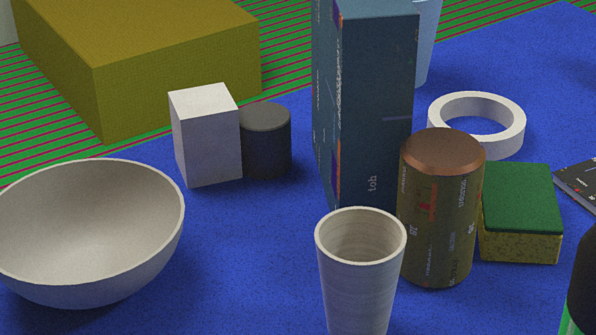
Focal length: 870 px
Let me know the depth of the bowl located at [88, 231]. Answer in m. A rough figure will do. 0.78
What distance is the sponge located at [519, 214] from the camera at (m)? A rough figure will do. 0.74
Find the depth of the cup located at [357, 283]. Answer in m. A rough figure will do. 0.62
